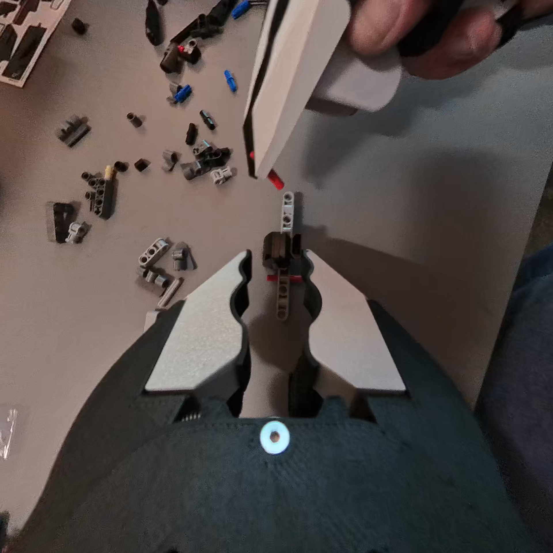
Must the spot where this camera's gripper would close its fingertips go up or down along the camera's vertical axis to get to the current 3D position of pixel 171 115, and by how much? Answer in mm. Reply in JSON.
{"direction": "up", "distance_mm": 117}

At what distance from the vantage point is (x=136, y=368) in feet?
0.22

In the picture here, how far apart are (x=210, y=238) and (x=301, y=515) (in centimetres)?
16.1

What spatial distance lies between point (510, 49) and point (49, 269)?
385 millimetres

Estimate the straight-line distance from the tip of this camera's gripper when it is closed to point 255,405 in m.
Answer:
0.10

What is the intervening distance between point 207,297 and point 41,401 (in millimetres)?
184

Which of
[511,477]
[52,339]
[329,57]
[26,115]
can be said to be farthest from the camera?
[26,115]

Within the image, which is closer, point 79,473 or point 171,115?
point 79,473

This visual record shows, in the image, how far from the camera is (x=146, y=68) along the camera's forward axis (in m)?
0.20

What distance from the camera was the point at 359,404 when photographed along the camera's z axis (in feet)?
0.20

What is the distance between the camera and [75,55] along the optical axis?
210 mm

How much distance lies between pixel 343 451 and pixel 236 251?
14.2cm

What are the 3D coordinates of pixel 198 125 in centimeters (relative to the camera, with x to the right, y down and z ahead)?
(-6.4, -12.2, 18.8)

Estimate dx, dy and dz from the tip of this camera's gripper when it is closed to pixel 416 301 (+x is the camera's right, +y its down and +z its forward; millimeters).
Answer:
(92, 32, 2)

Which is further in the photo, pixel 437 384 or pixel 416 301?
pixel 416 301

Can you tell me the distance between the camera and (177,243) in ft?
0.58

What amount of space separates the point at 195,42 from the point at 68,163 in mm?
145

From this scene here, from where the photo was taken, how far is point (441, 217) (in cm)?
15.9

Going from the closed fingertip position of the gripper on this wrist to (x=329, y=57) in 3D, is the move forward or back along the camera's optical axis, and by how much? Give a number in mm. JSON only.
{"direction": "back", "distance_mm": 60}

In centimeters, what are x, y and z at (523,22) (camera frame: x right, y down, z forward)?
(12.5, -12.9, 11.8)

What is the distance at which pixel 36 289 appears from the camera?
0.18 m

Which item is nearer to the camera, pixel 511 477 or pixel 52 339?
pixel 511 477

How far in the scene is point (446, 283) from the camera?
0.15 metres

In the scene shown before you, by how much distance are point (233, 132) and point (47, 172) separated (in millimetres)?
162

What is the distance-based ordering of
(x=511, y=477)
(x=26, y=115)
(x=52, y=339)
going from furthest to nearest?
1. (x=26, y=115)
2. (x=52, y=339)
3. (x=511, y=477)

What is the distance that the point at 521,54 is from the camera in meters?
0.17

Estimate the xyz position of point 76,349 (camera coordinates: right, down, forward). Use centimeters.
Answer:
(-14.9, 5.4, 17.3)
